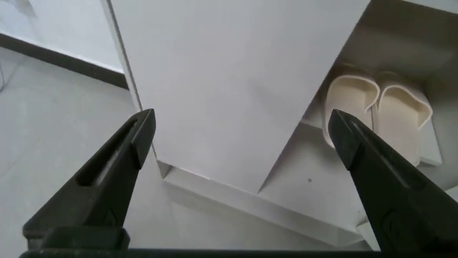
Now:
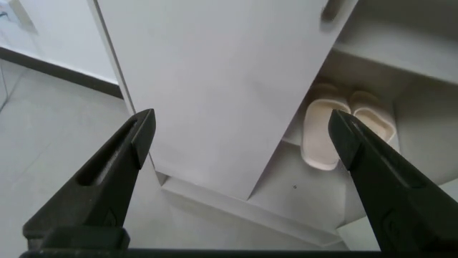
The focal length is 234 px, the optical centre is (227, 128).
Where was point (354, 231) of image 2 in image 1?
hidden
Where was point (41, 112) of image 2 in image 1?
[39, 100]
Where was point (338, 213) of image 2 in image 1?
[359, 209]
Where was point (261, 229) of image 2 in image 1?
[271, 227]
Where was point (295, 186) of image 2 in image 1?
[310, 179]
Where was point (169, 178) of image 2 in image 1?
[172, 169]
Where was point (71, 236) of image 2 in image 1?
on the gripper
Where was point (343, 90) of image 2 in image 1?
[366, 70]
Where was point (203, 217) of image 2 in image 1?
[208, 213]
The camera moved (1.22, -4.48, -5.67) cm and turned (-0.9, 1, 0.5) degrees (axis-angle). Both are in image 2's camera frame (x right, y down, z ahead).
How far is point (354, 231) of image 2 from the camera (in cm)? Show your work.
Same point in image 1: hidden, so can't triangulate
Depth: about 53.9 cm
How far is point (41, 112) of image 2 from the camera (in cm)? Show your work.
Same point in image 1: (39, 100)
Lens distortion: small
Corrected for the turn = (39, 100) rotated by (0.9, -1, -0.5) degrees = (32, 98)
Parallax in y = 98 - 112 = -14 px
Pixels from centre = 98 - 128 = -30 px
Depth = (focal length * move down - pixels from centre * move ahead) / parallax = (234 * (-4.48) - (-30) * (-5.67)) / (-14) = (-1048.32 - 170.1) / (-14) = -1218.42 / (-14) = 87.0 cm
